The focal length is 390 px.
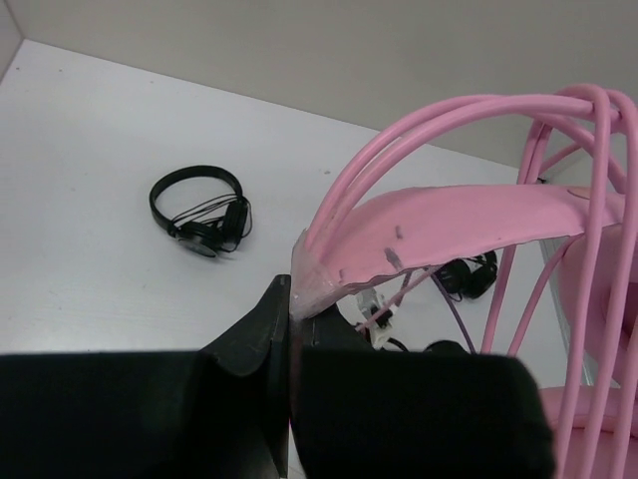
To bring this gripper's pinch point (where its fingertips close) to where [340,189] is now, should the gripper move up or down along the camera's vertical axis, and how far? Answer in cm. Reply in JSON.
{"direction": "up", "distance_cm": 3.2}

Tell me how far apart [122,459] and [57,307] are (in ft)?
2.018

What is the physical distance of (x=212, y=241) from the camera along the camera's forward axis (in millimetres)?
593

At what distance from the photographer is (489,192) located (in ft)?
0.398

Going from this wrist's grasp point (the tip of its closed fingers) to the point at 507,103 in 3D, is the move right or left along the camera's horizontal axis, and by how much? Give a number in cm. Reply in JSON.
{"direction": "right", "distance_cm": 6.3}

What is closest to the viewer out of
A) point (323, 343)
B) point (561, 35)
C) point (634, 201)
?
point (323, 343)

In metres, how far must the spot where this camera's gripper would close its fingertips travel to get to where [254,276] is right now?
0.506

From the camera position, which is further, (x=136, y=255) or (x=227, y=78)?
(x=227, y=78)

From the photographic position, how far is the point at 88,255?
1.881ft

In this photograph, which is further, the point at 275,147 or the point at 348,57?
the point at 275,147

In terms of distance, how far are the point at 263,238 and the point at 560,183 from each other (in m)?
0.792

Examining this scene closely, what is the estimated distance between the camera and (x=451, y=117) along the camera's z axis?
4.48 inches

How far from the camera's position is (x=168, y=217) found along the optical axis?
635 mm

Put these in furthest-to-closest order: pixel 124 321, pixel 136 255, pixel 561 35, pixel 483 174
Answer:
pixel 483 174 → pixel 561 35 → pixel 136 255 → pixel 124 321

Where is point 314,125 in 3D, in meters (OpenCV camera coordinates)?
(-0.010, -0.248, 0.824)

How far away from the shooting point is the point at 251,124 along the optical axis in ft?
2.531

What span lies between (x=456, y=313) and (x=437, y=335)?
6.3 centimetres

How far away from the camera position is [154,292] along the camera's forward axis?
0.583 meters

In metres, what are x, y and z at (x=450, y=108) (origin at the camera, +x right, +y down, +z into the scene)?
(0.040, -0.041, 0.118)

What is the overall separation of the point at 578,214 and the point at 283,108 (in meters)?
0.765

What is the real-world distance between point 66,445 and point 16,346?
2.003ft

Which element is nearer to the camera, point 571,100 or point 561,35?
point 571,100

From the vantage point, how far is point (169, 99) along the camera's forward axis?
0.733m

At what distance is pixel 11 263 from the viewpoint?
0.537m

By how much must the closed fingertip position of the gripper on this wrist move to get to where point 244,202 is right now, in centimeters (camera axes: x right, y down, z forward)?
(-11.5, -8.3, 48.9)

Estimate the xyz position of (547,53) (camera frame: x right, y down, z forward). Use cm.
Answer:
(39.9, -33.1, 67.6)

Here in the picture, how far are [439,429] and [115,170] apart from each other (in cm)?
71.5
